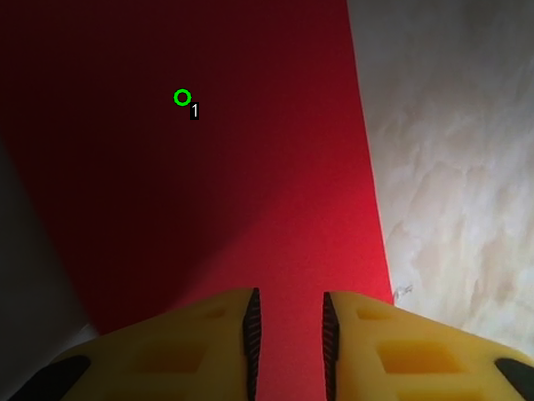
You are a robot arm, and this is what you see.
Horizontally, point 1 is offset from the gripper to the left.
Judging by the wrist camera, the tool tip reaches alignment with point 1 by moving up.
